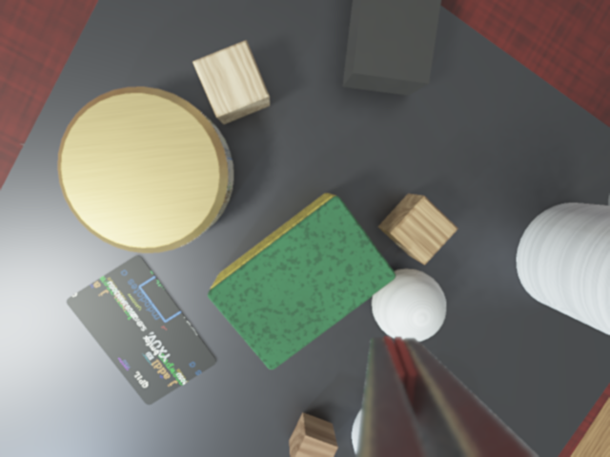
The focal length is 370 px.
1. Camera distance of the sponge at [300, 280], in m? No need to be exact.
Around 0.20 m
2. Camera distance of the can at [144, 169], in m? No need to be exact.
Around 0.19 m
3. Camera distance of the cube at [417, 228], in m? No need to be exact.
Around 0.21 m
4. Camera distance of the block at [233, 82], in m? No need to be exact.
Around 0.19 m
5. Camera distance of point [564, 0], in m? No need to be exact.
Around 0.23 m
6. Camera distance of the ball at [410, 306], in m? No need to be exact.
Around 0.20 m
